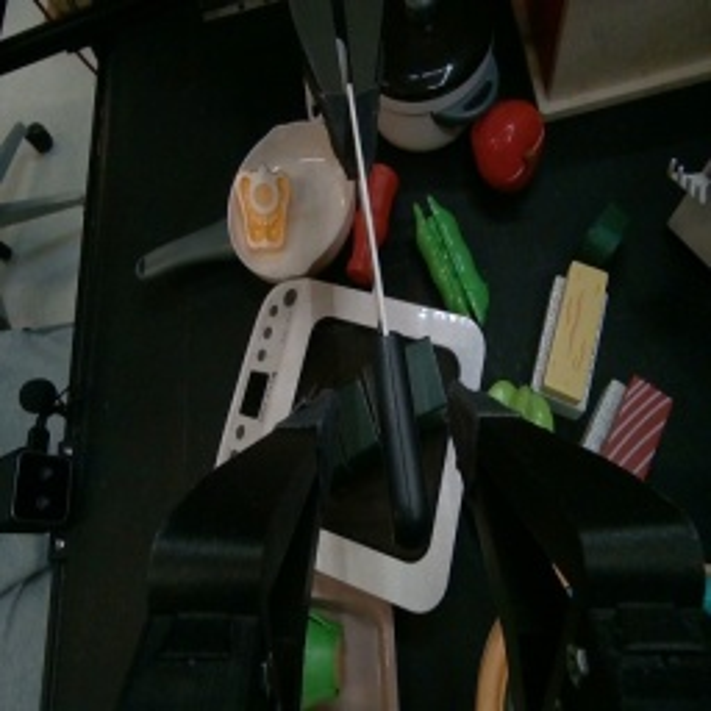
depth reading for point (309,140): 16 in
spatial distance the white flat board at (348,515) to the red tomato at (501,140): 10 in
deeper object, the white flat board at (348,515) vs the egg at (287,201): The egg
more remote of point (445,501) and point (559,126): Point (559,126)
